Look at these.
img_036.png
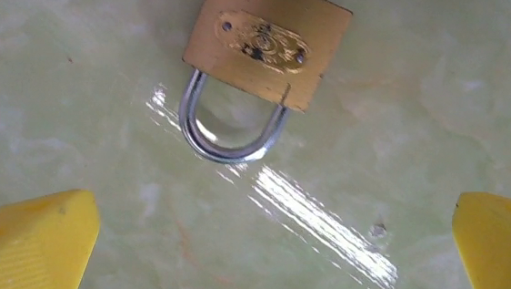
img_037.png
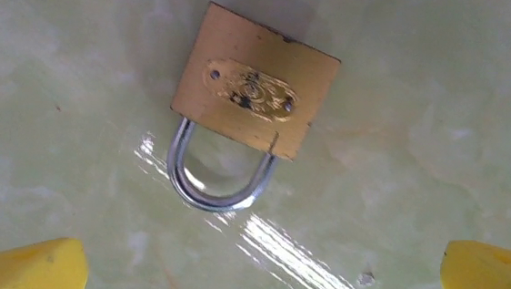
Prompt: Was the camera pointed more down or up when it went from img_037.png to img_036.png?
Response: down

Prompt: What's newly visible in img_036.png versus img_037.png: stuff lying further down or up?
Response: down

